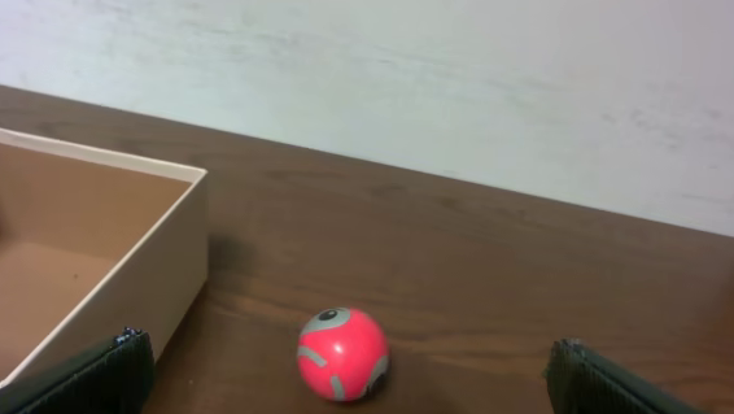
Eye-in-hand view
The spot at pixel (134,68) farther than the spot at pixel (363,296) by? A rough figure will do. ~22 cm.
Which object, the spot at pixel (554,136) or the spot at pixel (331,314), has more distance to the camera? The spot at pixel (554,136).
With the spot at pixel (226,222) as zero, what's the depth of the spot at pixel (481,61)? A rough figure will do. ~12 cm.
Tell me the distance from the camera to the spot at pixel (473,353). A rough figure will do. ~33 cm.
